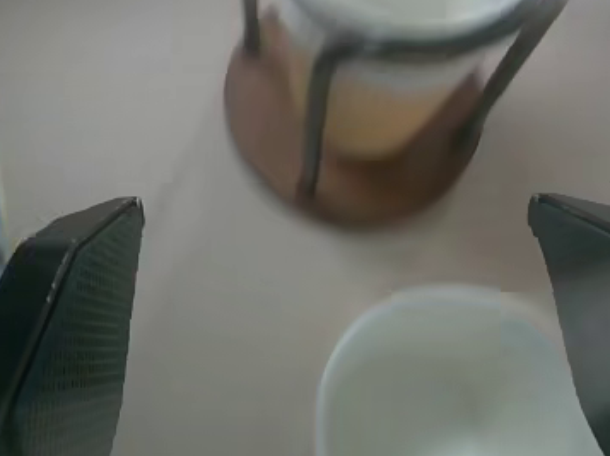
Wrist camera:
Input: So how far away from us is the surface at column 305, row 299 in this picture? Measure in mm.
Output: 255 mm
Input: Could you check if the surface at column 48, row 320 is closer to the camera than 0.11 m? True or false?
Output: true
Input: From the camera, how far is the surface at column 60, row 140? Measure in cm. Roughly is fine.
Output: 26 cm
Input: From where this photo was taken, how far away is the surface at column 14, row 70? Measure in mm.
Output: 269 mm
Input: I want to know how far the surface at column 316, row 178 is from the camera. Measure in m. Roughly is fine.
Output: 0.26 m
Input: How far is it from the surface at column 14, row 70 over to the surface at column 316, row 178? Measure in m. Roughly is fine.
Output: 0.13 m
